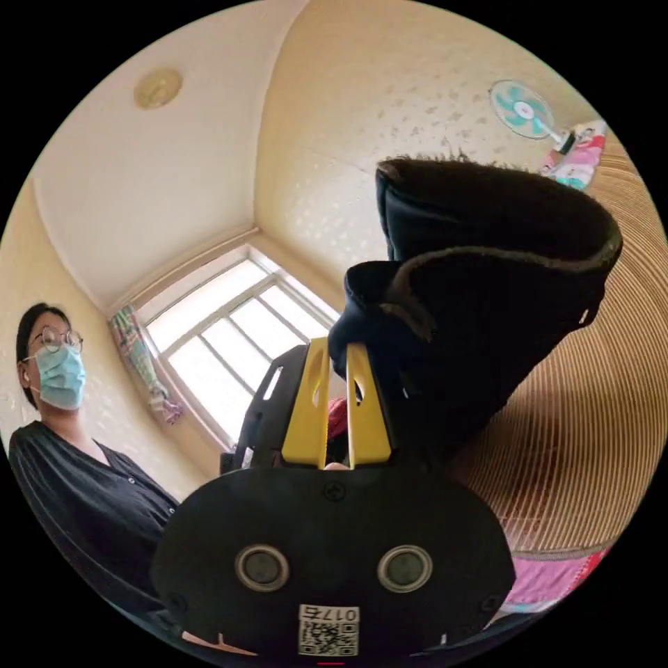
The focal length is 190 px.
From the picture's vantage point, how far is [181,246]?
1810 mm

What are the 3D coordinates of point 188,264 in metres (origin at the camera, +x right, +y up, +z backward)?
(-1.802, 0.961, -1.963)

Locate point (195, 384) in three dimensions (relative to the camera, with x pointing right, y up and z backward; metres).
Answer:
(-1.490, -0.473, -1.797)

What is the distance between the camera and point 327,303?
2.513 meters

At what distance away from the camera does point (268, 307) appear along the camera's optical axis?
8.232ft

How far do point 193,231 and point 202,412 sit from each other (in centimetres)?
212.4

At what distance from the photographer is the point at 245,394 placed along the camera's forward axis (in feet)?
6.366

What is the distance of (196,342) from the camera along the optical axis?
2.000 metres

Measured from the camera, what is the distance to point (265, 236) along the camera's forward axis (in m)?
2.678

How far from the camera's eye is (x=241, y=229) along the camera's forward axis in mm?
2496

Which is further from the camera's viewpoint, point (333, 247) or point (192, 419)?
point (333, 247)

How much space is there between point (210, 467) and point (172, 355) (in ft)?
4.331

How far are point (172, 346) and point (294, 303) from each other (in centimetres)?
170.0

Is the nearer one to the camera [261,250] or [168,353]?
[168,353]

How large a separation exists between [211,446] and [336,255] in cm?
242.4

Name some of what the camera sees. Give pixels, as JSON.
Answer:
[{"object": "pants", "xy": [487, 278]}, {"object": "mat", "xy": [591, 431]}]

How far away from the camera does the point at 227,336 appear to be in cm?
215.9
